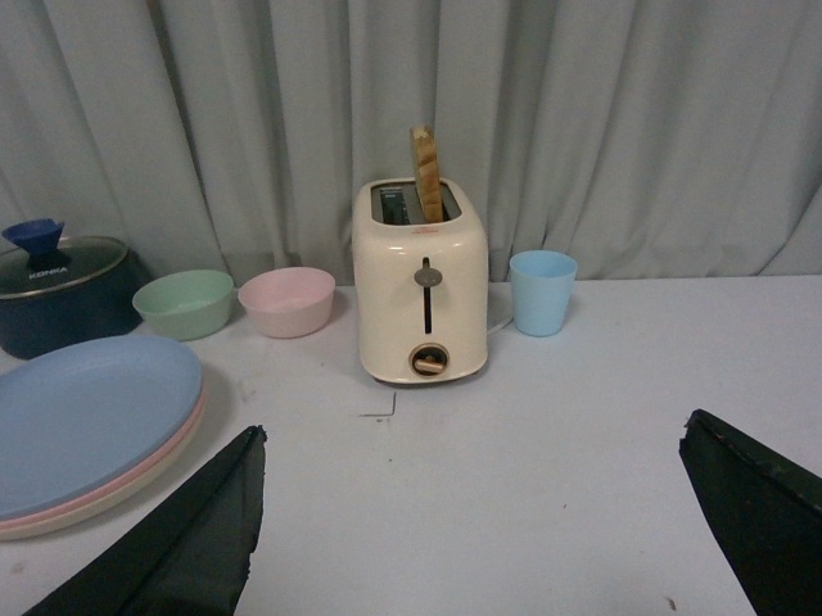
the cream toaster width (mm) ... 126
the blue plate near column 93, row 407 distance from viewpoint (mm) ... 502
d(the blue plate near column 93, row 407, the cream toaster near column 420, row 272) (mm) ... 353
